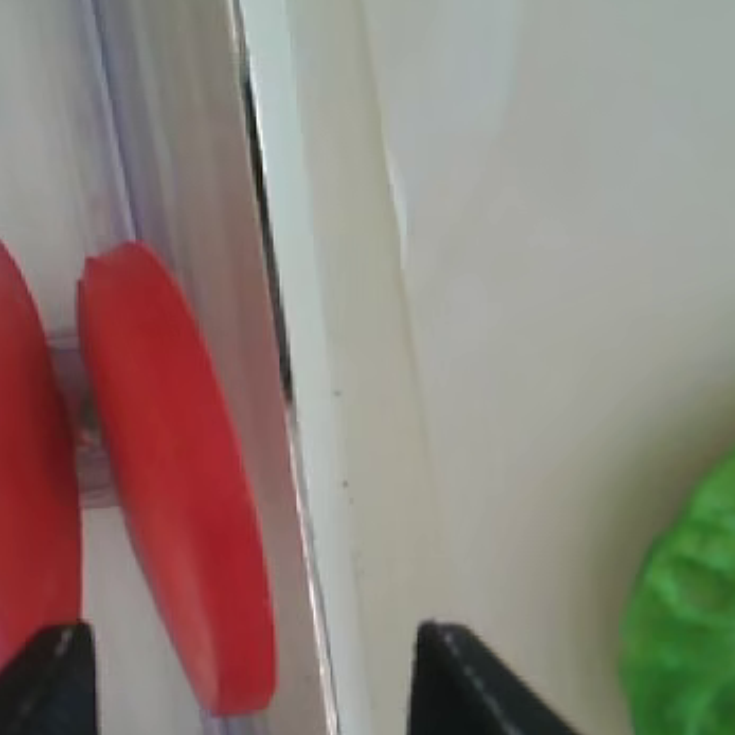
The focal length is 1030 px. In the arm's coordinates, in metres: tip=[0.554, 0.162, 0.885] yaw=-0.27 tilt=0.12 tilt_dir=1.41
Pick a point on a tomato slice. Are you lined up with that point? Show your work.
Tomato slice: at (172, 445)
Spot straight below the gripper: (256, 594)
Offset right in the image ≈ -0.012 m
Offset up in the image ≈ 0.020 m
Image right, in the arm's axes = (cos(yaw), sin(yaw)) = (cos(-0.27), sin(-0.27)) = (0.964, -0.267)
Image up, in the arm's axes = (-sin(yaw), cos(yaw)) = (0.267, 0.964)
Move = offset right × image right + offset up × image up = -0.012 × (0.964, -0.267) + 0.020 × (0.267, 0.964) = (-0.006, 0.022) m
Goal = tip + move = (0.554, 0.162) + (-0.006, 0.022) = (0.548, 0.184) m
Length of the move = √((-0.006)² + 0.022²) = 0.023 m
Lined up (within 0.02 m)? 0.023 ≥ 0.02, so no
